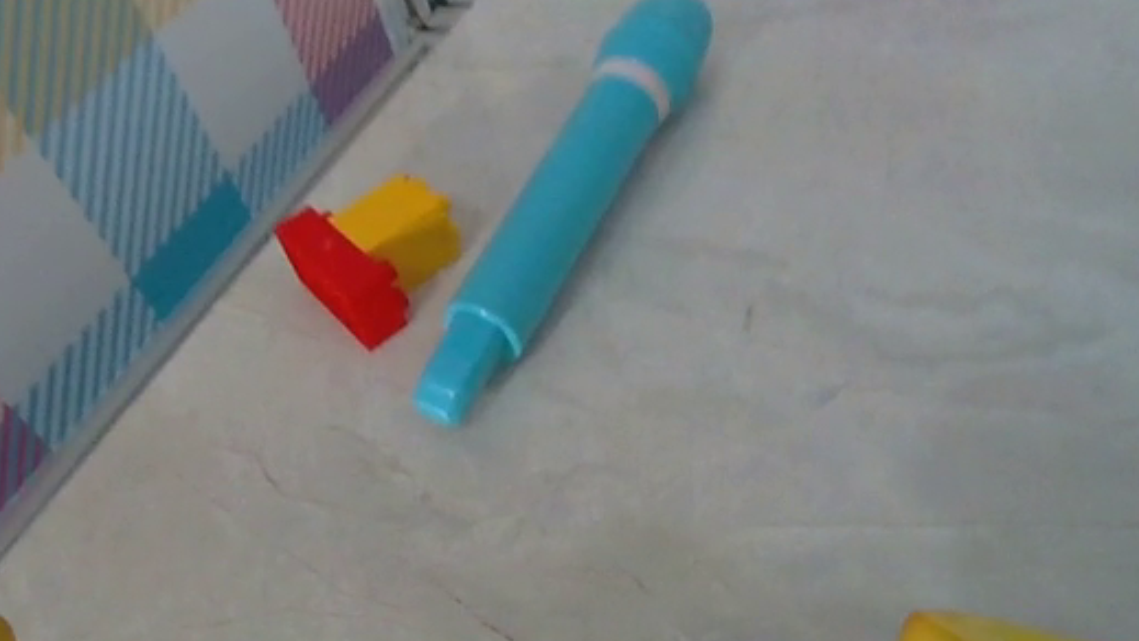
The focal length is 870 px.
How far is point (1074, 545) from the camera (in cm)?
22.5
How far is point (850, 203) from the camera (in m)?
0.328
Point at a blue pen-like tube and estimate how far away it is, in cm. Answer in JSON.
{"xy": [571, 207], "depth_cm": 32.9}
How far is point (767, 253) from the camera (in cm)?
32.3
